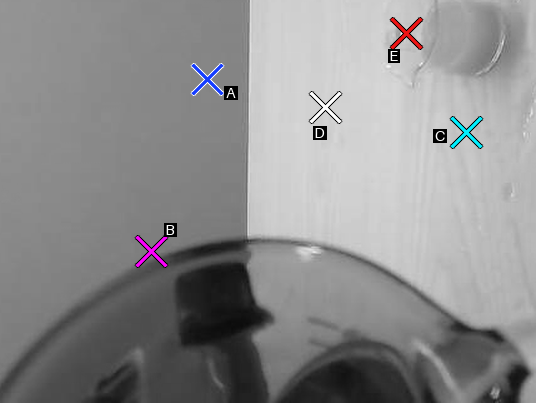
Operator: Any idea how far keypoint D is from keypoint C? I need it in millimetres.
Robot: 200
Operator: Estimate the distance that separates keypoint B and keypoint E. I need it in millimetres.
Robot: 436
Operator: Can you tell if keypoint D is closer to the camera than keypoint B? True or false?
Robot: True.
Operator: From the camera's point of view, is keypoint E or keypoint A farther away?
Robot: keypoint A
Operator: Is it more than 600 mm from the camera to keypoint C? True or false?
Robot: False.
